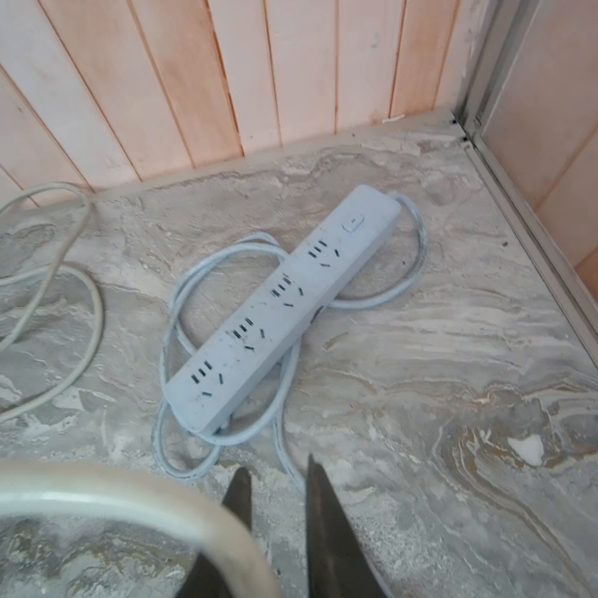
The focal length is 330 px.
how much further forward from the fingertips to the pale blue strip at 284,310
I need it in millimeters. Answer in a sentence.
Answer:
The forward distance from the fingertips along the approach axis to the pale blue strip at 284,310 is 158 mm.
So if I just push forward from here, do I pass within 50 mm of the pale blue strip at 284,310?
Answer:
Yes
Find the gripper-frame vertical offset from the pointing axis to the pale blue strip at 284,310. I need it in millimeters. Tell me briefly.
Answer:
The gripper should go 35 mm down.
